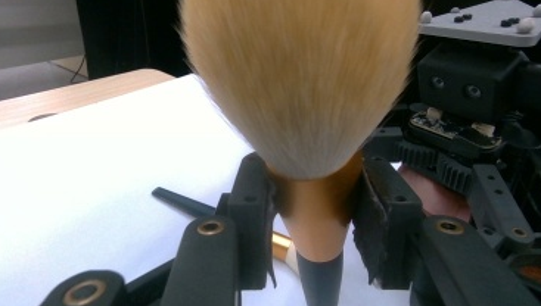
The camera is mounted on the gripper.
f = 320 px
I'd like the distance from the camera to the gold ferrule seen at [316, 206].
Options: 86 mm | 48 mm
86 mm

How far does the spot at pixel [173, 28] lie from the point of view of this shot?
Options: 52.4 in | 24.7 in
52.4 in

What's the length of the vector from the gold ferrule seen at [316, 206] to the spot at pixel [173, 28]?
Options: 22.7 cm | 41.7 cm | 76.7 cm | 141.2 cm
141.2 cm

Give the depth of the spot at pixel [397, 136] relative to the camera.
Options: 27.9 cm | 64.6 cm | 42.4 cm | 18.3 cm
18.3 cm

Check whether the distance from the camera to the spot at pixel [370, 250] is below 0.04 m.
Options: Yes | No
No

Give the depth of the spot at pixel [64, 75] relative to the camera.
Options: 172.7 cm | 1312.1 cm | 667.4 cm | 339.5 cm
172.7 cm

